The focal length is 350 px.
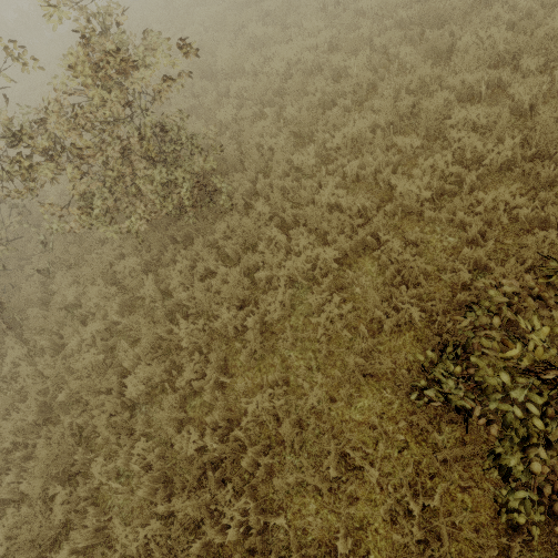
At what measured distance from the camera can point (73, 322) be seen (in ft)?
22.9

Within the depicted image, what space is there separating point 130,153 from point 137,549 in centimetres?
584

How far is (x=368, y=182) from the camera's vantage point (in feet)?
20.9

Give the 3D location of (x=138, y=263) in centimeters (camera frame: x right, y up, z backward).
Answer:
(-276, 32, -680)

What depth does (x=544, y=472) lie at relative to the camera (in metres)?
2.45

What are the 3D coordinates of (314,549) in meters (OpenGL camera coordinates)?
(0.36, -2.86, -4.08)

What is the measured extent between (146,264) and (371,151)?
4926mm

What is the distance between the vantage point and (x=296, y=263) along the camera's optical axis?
5669 mm

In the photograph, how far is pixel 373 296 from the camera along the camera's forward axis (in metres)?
5.04

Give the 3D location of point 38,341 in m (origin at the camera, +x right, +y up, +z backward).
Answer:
(-4.78, -1.21, -6.94)

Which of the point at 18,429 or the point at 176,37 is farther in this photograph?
the point at 176,37

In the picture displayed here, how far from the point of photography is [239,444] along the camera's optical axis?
511 cm

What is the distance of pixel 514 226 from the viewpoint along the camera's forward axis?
519cm

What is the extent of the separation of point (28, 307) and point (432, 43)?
989 cm

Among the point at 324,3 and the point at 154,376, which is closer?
the point at 154,376

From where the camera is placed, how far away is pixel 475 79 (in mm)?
6118

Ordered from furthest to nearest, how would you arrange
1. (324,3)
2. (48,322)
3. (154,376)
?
(324,3), (48,322), (154,376)

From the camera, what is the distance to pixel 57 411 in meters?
5.96

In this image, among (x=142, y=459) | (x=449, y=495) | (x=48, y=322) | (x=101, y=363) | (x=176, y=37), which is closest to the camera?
(x=449, y=495)

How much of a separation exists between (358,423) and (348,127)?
5.23m

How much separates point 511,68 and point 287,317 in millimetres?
6200

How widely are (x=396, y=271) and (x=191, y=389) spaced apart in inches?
142

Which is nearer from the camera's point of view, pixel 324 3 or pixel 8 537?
pixel 8 537
